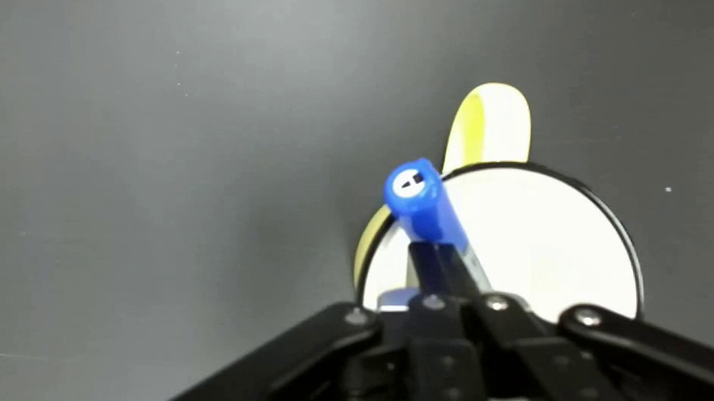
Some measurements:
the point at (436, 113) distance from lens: 272 mm.
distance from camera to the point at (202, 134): 264 mm.
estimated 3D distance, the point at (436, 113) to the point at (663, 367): 183 mm.
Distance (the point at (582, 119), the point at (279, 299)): 173 mm.
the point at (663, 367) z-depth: 106 mm.
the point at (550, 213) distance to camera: 190 mm.
